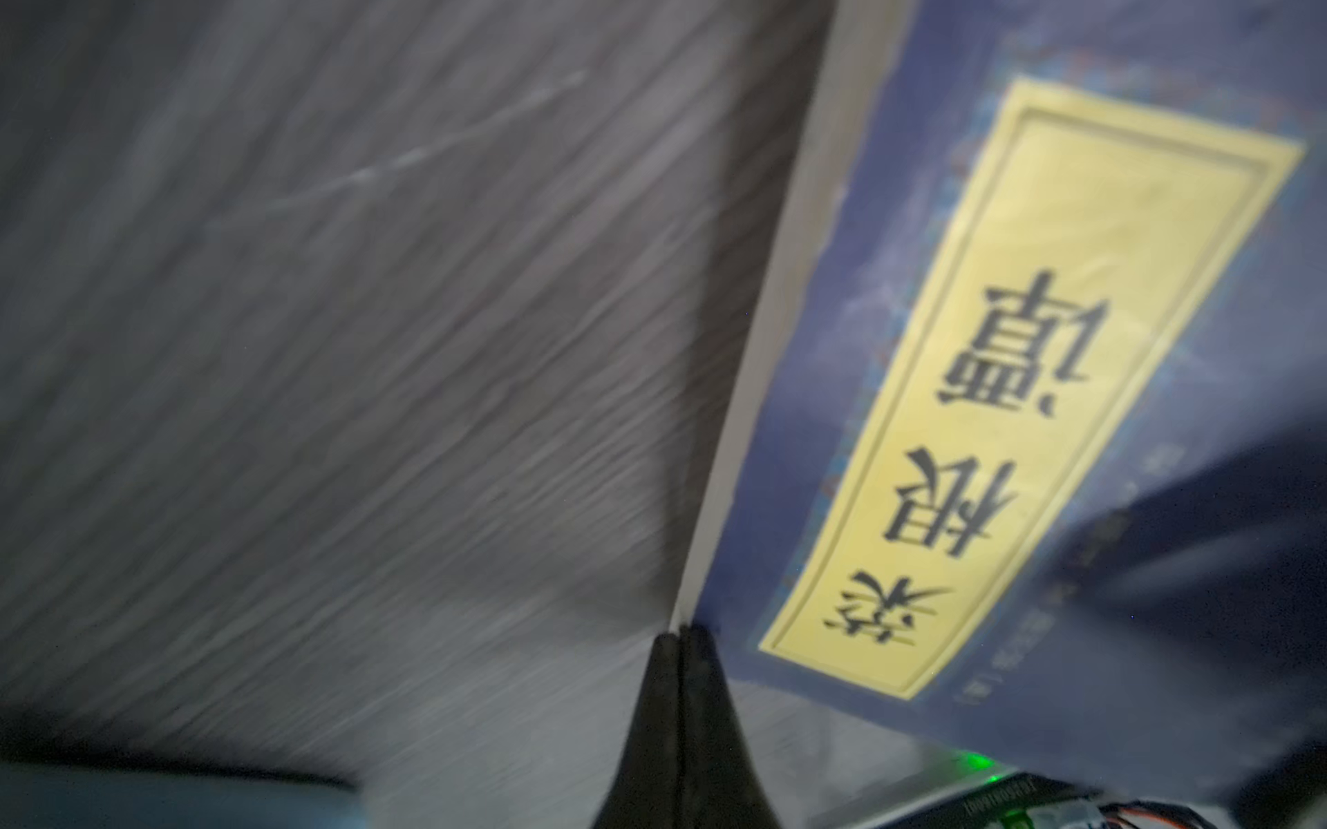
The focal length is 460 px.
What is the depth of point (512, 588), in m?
0.087
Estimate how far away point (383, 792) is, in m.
0.123
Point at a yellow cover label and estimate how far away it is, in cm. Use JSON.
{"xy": [1117, 197], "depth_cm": 4.6}
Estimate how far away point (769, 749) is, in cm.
6.2
